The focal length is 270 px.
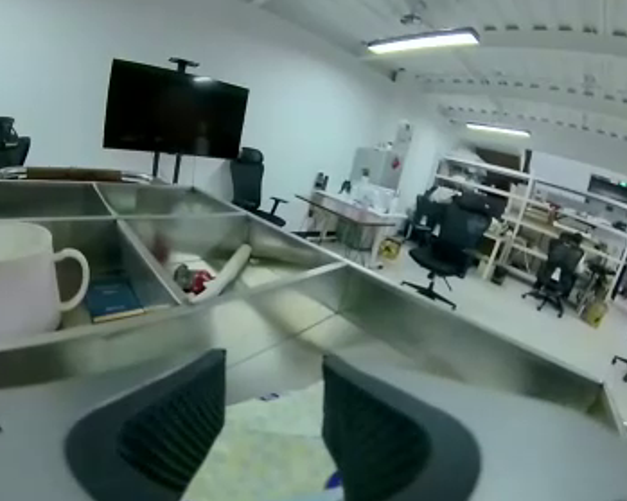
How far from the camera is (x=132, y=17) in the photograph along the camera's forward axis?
174.4 centimetres

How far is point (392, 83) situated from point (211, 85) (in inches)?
122.86

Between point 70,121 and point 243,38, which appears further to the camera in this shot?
point 243,38

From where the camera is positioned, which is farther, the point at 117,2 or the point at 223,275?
the point at 117,2

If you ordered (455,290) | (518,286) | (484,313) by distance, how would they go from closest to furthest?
(484,313)
(455,290)
(518,286)

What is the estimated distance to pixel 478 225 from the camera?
2.594m

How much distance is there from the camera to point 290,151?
349.7 centimetres

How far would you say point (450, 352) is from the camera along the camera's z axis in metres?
0.299

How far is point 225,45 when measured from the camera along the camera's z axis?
2.423 metres

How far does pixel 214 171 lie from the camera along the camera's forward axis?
297.9 centimetres

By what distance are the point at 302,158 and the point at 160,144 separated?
6.501 feet

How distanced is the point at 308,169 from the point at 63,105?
3.109m

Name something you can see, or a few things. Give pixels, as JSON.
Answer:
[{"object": "packet", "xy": [250, 469]}]

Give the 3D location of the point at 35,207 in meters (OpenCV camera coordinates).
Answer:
(-0.507, -0.066, 0.343)

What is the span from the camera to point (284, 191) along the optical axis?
12.233 ft

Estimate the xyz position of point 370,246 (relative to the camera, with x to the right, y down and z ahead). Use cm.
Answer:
(82.5, -4.5, 390.3)

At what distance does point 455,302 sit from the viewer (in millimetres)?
3256

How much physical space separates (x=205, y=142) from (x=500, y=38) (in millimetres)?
3310
